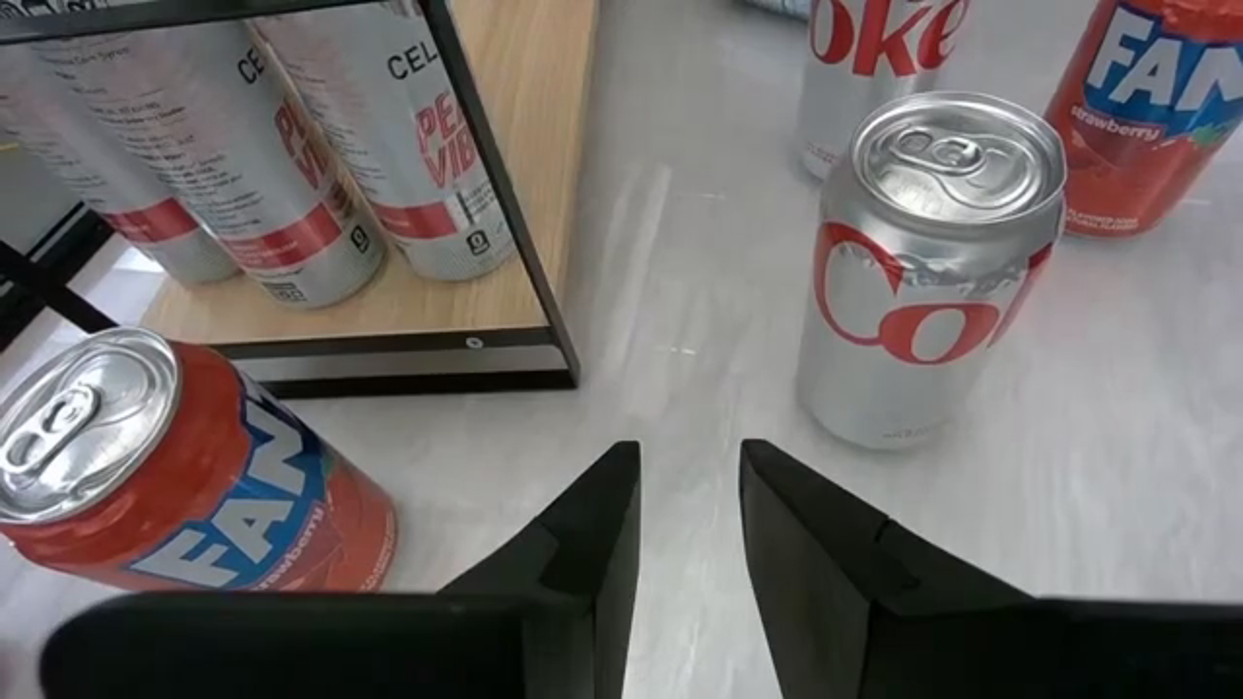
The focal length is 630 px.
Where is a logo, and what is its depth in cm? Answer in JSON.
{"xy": [878, 39], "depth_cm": 25.9}
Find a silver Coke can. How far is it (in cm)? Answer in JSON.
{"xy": [942, 202], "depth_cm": 16.0}
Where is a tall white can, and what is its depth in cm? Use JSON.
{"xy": [356, 51], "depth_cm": 18.2}
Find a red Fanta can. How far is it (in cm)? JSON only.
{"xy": [1146, 109], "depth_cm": 23.6}
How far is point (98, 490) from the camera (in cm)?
14.1
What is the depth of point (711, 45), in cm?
42.5
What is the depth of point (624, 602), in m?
0.08
